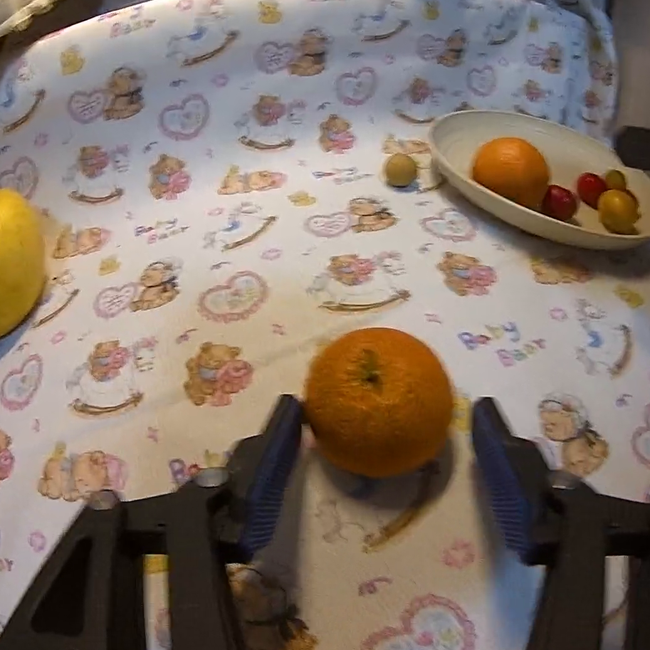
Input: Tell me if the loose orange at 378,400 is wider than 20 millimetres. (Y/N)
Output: Y.
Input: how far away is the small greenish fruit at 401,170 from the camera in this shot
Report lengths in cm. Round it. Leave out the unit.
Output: 25
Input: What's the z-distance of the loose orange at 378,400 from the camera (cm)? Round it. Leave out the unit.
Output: 11
